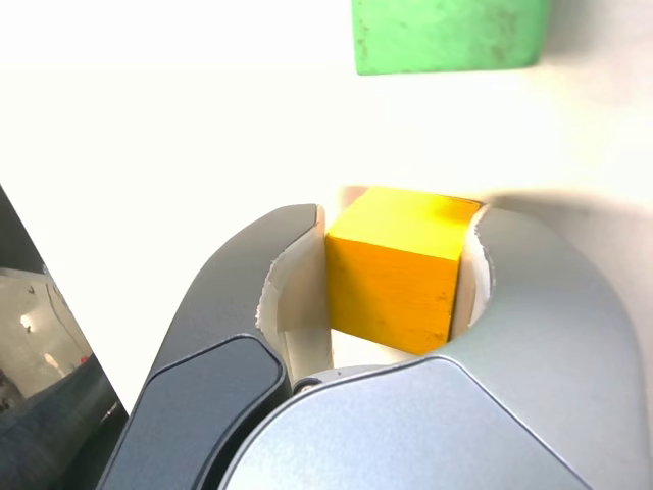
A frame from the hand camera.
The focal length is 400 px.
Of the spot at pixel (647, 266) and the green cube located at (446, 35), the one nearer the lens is the green cube located at (446, 35).
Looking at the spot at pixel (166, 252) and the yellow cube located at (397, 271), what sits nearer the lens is the yellow cube located at (397, 271).
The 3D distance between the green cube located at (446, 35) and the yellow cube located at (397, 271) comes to 2.2 inches.
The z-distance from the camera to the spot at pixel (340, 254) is 4.4 inches.
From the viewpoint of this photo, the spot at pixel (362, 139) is 5.6 inches away.
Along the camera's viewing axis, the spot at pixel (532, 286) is 2.9 inches out.
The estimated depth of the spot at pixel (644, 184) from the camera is 4.3 inches.
